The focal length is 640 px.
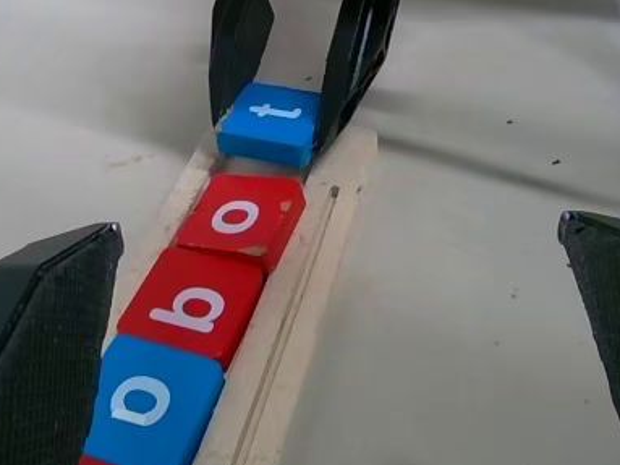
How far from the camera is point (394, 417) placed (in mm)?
156

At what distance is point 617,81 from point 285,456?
19.6cm

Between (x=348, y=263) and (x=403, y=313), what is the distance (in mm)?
24

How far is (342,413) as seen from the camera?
15.8cm

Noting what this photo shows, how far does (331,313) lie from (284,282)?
0.055 feet

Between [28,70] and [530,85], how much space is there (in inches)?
8.43

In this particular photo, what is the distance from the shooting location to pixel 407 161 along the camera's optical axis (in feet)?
0.73

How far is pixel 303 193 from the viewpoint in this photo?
0.679 feet

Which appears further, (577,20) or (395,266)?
(577,20)

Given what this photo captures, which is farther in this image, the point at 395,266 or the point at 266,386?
the point at 395,266

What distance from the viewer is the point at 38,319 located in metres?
0.07

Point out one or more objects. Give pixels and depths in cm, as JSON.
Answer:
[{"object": "wooden tray", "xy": [295, 302], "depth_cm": 18.1}]

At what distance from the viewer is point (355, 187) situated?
0.697 feet

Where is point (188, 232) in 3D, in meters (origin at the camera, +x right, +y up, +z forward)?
(-0.036, 0.000, 0.187)

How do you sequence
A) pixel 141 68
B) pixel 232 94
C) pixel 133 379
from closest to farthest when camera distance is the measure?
pixel 133 379, pixel 232 94, pixel 141 68

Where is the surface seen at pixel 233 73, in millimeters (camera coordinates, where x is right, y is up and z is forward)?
(-27, 55, 219)

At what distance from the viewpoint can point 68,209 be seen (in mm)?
212

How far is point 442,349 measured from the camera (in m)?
0.17
